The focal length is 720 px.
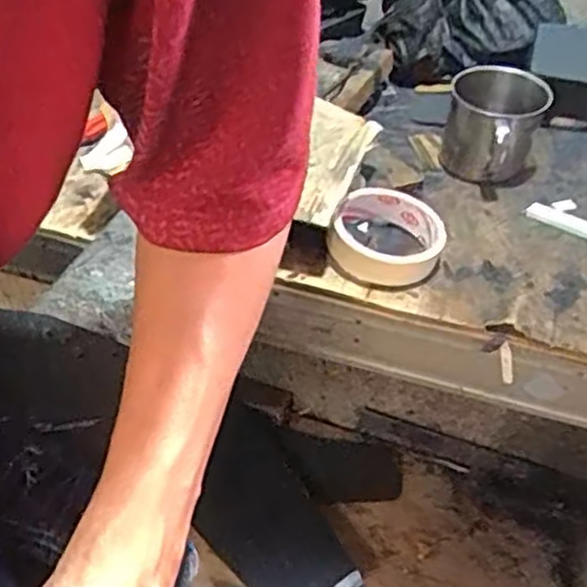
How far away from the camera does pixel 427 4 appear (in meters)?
0.765

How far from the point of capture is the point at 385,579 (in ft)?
4.033

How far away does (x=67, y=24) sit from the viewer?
0.249 m

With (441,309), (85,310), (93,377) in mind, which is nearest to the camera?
(93,377)

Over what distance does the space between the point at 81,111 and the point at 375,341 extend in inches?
13.79

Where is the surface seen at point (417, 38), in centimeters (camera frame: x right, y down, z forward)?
(12.4, -25.8, 77.6)

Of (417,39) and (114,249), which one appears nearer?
(114,249)

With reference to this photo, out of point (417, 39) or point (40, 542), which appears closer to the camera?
point (40, 542)

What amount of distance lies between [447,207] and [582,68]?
22.3 centimetres

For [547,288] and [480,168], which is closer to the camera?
[547,288]

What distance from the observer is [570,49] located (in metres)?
0.742

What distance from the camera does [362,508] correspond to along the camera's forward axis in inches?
51.04

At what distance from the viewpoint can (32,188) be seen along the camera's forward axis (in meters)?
0.303

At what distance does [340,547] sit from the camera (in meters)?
1.209

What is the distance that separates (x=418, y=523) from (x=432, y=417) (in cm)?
19.4

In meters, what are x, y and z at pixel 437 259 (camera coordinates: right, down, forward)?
(0.111, -0.025, 0.578)

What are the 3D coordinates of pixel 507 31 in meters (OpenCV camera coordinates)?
(0.211, -0.258, 0.767)

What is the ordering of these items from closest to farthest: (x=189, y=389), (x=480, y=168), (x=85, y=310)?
(x=189, y=389) < (x=85, y=310) < (x=480, y=168)

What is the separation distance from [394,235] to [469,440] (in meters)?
0.830

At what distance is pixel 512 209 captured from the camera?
0.634m

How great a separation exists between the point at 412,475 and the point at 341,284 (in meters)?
0.871

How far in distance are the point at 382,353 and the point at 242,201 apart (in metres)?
0.285

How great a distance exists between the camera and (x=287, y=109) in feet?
1.009
